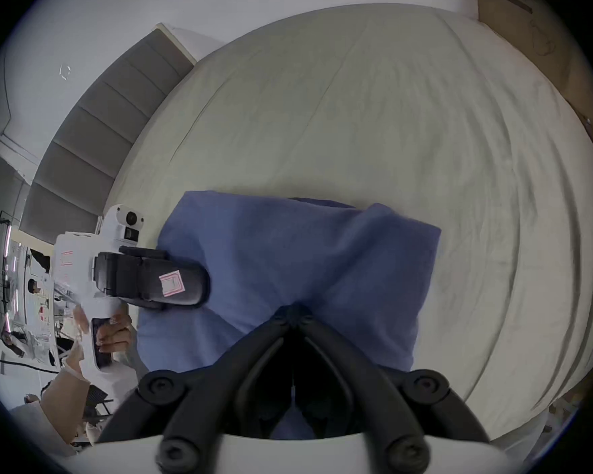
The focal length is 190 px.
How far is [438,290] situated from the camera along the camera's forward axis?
0.345 feet

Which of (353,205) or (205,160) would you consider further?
(205,160)

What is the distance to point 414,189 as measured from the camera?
5.02 inches

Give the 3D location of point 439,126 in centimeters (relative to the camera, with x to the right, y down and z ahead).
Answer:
(13.8, -10.3, 12.9)

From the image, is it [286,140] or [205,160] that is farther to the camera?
[205,160]

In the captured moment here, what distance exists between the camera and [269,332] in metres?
0.08

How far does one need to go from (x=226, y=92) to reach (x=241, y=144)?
20.2cm

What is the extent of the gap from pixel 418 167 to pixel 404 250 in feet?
0.24

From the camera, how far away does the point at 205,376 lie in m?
0.05

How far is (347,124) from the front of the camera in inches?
6.51

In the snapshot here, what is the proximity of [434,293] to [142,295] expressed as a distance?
24.3cm

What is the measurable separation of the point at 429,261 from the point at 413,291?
0.077 ft

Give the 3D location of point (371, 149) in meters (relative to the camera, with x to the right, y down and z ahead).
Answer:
(0.067, -0.077, 0.149)

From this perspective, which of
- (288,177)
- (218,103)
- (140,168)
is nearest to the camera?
(288,177)

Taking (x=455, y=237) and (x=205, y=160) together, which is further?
(x=205, y=160)

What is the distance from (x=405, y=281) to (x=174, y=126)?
52.0 cm

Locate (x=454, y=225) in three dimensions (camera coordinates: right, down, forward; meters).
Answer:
(0.116, -0.007, 0.110)

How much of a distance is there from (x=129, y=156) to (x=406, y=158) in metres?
0.83

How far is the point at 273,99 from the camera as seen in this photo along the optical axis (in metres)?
0.22

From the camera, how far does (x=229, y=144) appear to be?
0.729ft

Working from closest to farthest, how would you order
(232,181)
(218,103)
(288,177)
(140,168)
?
1. (288,177)
2. (232,181)
3. (218,103)
4. (140,168)

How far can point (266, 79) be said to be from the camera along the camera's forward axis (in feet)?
0.82

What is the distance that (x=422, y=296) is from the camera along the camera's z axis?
0.352 feet
